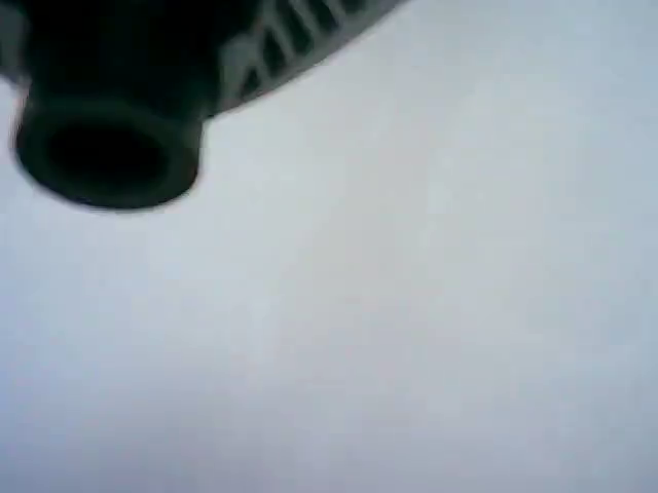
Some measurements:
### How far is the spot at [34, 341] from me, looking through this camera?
Its depth is about 23.4 centimetres.

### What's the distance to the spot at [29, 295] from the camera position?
It's roughly 22.8 centimetres from the lens.

